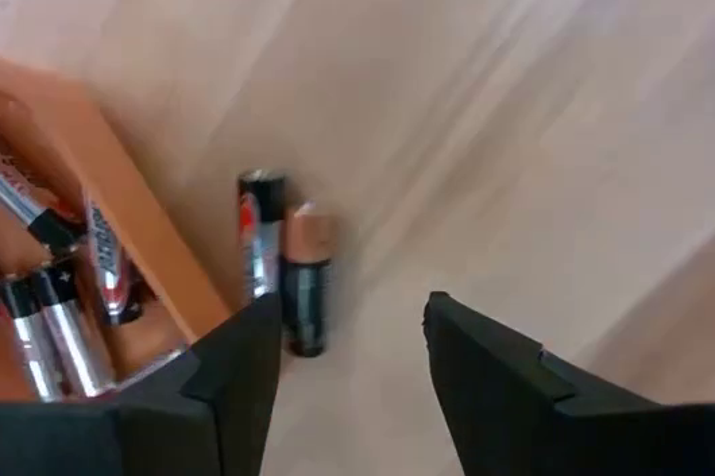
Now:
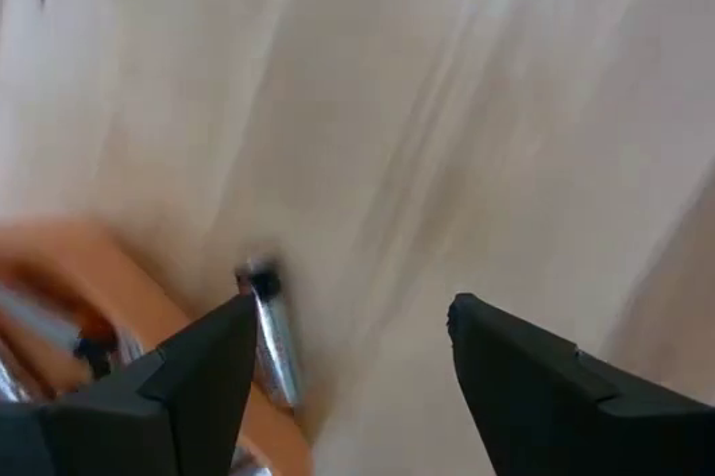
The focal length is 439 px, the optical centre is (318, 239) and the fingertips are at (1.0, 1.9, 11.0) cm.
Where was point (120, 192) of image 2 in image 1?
[121, 57]
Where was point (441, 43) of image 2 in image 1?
out of view
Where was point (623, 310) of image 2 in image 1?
[626, 317]
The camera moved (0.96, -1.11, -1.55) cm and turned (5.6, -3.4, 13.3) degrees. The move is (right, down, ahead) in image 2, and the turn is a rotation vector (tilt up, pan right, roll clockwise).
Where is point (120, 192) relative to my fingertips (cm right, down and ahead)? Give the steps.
Same point in image 1: (121, 57)
Lens distortion: small
Without the rotation = (121, 57) rotated by (-5.6, 3.4, -13.3) degrees = (127, 153)
Parallax in y = 153 - 192 = -39 px
Pixels from centre = 153 - 239 = -86 px
Depth = (focal length * move down - pixels from centre * move ahead) / parallax = (439 * (-1.11) - (-86) * (-1.55)) / (-39) = (-487.29 - 133.3) / (-39) = -620.59 / (-39) = 15.9 cm
Right of the camera = (x - centre x) * depth / focal length = (120 - 318) * 15.9 / 439 = -7.2 cm
Down from the camera = (y - centre y) * depth / focal length = (192 - 239) * 15.9 / 439 = -1.7 cm
From the fingertips = (right, down, depth) - fingertips = (-7.2, -1.7, 15.9) - (1.0, 1.9, 11.0) = (-8.2, -3.6, 4.9) cm
Would the fingertips close on that exact spot? no
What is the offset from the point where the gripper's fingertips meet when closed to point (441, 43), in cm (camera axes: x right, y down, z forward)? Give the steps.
Same point in image 1: out of view, so can't triangulate
Depth ~ 13.3 cm
Right of the camera = (x - centre x) * depth / focal length = (441 - 318) * 13.3 / 439 = 3.7 cm
Down from the camera = (y - centre y) * depth / focal length = (43 - 239) * 13.3 / 439 = -5.9 cm
From the fingertips = (right, down, depth) - fingertips = (3.7, -5.9, 13.3) - (1.0, 1.9, 11.0) = (2.7, -7.8, 2.3) cm
Would the fingertips close on that exact spot? no
